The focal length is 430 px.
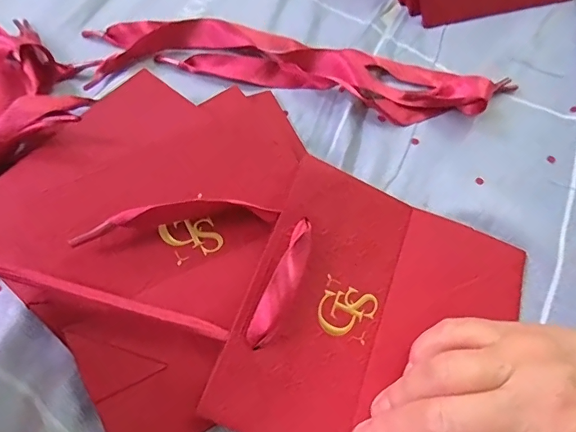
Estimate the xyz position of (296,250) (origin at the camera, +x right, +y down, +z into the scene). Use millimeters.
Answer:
(4, 17, 218)

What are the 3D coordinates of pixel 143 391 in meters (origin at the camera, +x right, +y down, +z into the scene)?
(-0.065, 0.079, 0.195)

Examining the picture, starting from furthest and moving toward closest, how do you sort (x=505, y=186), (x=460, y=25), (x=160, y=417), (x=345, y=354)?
(x=460, y=25) → (x=505, y=186) → (x=345, y=354) → (x=160, y=417)

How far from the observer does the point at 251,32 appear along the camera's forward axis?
309mm

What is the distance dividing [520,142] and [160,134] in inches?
9.24

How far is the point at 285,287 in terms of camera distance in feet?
0.692

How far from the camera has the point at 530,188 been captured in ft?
0.899

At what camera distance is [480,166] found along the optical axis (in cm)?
28.0

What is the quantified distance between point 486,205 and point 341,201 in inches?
3.80

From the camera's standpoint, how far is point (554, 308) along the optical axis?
9.31 inches

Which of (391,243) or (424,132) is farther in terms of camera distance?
(424,132)

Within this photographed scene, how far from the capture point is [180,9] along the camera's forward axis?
346 mm

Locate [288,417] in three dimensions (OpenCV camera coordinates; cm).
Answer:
(0.0, 9.3, 19.9)

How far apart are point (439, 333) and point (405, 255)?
50mm

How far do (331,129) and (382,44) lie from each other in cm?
9.5

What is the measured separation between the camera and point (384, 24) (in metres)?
0.341

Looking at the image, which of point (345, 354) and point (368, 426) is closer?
point (368, 426)

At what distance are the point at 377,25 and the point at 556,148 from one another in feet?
0.519

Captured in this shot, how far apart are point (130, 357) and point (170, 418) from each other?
3.3 cm

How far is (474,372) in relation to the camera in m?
0.174

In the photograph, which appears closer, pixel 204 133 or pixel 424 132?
pixel 204 133

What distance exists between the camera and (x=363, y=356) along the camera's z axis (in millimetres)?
217

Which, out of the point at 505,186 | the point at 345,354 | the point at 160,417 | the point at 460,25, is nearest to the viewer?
the point at 160,417
